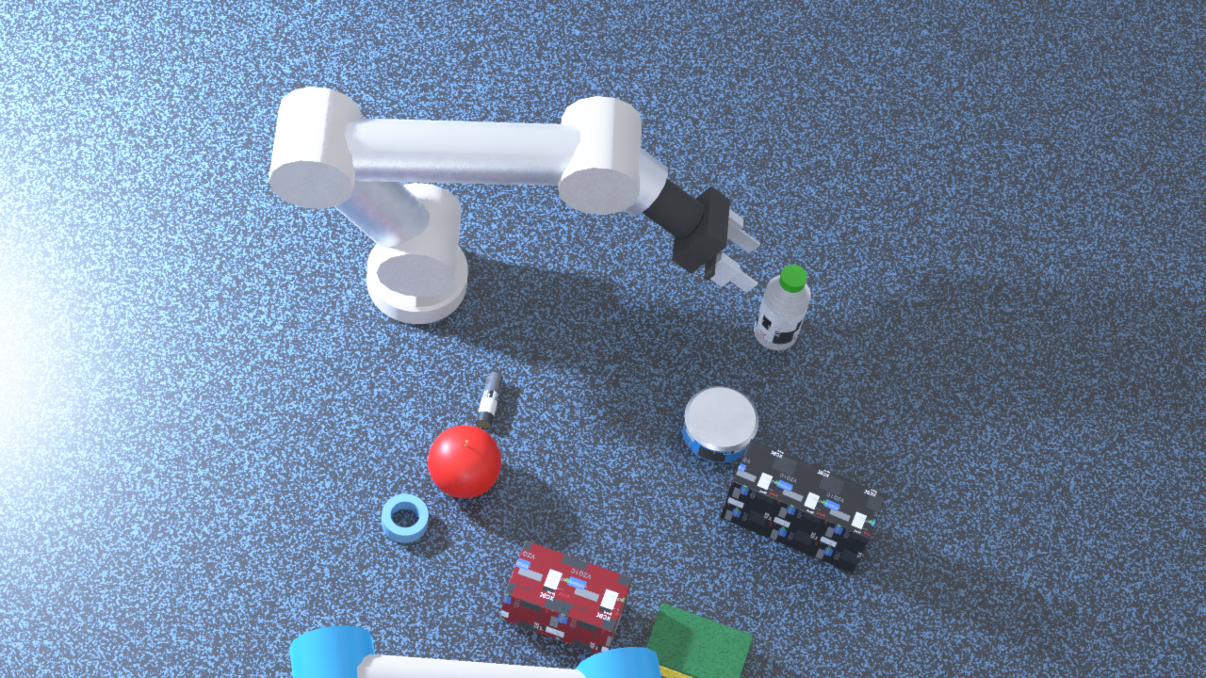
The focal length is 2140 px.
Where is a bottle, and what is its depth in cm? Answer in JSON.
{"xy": [783, 309], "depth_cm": 244.5}
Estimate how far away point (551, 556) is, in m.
2.277
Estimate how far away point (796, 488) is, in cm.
232.4
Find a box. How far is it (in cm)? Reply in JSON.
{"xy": [802, 506], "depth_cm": 231.3}
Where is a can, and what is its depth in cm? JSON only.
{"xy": [719, 424], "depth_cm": 241.9}
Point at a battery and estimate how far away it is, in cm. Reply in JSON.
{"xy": [489, 400], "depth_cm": 242.4}
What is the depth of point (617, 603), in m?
2.257
